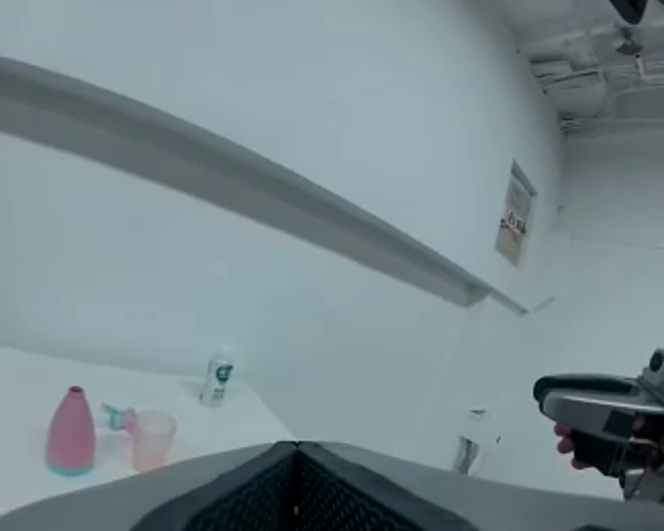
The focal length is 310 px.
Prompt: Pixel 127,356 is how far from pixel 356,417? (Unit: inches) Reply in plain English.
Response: The distance separating pixel 356,417 and pixel 127,356 is roughly 42.2 inches.

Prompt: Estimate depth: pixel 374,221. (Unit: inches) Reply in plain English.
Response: The distance from the camera to pixel 374,221 is 47.0 inches.

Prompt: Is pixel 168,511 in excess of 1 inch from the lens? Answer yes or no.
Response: Yes.

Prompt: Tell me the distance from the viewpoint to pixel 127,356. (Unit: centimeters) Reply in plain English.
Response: In camera coordinates, pixel 127,356 has a depth of 80.4 centimeters.

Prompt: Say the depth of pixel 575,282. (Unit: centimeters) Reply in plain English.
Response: The z-distance from the camera to pixel 575,282 is 195.0 centimeters.

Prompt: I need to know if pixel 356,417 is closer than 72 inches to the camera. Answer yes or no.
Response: Yes.

